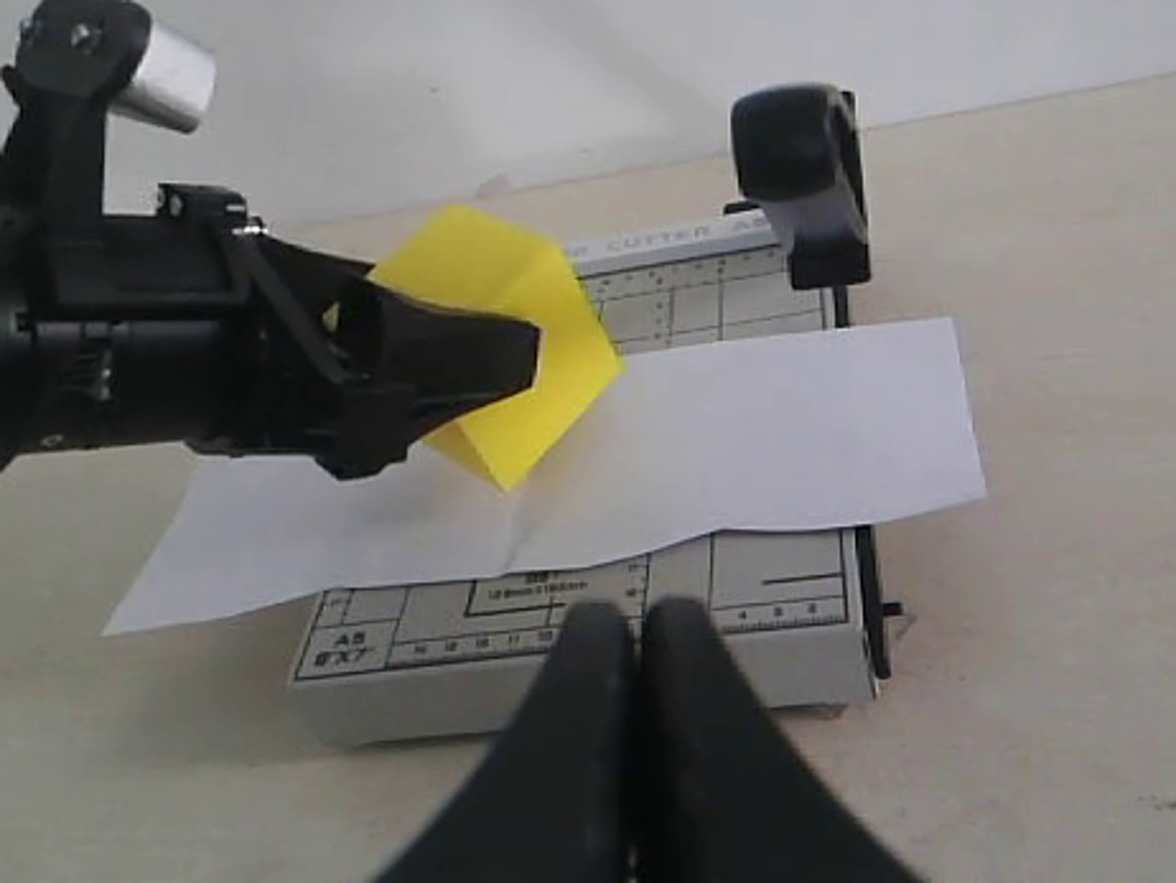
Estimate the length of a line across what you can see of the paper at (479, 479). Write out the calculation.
Physical span ≈ 29.2 cm
Endpoints: (172, 526), (967, 406)
Apparent span = √((967 − 172)² + (526 − 406)²) = 804 px
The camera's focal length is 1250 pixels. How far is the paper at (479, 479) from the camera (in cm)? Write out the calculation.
Distance = focal length × physical span / apparent span = 1250 × 29.2 / 804 = 45.4 cm
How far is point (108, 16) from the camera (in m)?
0.312
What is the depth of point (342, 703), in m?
0.392
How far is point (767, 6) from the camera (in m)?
0.619
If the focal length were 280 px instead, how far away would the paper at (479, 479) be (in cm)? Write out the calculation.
Distance = focal length × physical span / apparent span = 280 × 29.2 / 804 = 10.2 cm
